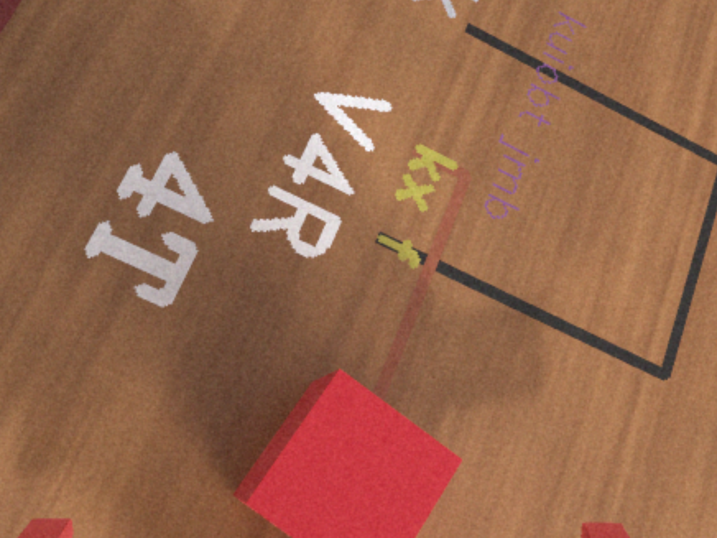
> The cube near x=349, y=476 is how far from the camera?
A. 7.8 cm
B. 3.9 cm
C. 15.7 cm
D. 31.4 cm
C
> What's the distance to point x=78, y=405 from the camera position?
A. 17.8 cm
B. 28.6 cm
A
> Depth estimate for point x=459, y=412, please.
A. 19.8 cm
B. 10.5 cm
A
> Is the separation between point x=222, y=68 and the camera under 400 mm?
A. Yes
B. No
A
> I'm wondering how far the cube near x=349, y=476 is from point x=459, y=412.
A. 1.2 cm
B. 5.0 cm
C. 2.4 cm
B
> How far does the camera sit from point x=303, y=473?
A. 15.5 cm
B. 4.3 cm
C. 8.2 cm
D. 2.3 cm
A
